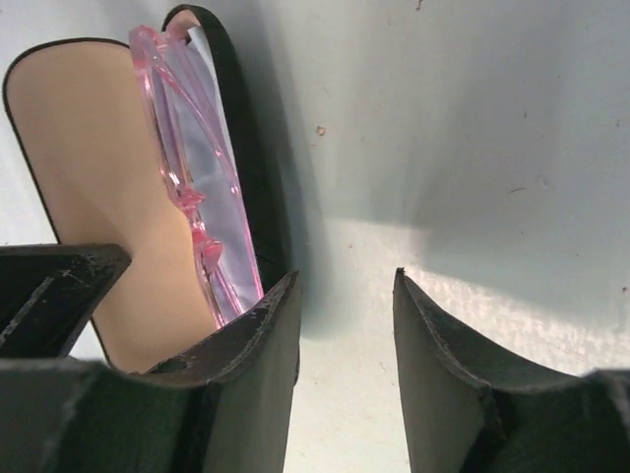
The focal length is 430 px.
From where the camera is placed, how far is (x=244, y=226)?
16.2 centimetres

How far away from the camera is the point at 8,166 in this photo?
40.1 centimetres

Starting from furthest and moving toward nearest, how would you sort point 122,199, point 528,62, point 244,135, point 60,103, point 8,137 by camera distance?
point 8,137
point 122,199
point 60,103
point 244,135
point 528,62

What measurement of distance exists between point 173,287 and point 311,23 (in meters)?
0.134

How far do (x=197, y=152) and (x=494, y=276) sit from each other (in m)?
0.113

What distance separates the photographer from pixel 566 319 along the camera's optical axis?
0.126 m

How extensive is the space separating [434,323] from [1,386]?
82 mm

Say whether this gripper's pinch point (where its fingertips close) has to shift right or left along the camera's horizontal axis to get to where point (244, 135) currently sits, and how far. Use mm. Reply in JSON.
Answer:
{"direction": "left", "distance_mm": 36}

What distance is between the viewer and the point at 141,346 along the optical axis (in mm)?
205

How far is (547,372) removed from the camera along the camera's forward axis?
0.229 feet

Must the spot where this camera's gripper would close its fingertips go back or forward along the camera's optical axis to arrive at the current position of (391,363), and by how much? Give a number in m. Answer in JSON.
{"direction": "forward", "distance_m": 0.034}

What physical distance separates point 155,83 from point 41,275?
9.5cm

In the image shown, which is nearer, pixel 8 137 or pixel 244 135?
pixel 244 135

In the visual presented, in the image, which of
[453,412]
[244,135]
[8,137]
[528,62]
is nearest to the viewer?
[453,412]

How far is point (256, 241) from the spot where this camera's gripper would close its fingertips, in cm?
3.9

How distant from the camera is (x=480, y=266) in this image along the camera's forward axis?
13.8 cm

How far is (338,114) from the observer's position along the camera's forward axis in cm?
15.3

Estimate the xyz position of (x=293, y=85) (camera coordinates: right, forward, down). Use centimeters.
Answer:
(-0.8, 16.1, -5.7)

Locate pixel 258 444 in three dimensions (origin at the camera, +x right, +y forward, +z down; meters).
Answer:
(-0.010, 0.078, 0.038)

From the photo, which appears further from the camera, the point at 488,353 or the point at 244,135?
the point at 244,135

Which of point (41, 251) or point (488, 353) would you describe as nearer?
point (488, 353)

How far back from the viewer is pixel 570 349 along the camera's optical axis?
0.128 metres

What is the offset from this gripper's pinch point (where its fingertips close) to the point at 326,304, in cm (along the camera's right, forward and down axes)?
(-0.6, 4.7, 1.5)

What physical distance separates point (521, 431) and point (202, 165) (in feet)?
0.457

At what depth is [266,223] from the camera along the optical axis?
169 mm

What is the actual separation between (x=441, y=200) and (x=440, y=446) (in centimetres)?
8.6

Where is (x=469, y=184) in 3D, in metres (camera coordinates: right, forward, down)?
(0.049, 0.131, -0.016)
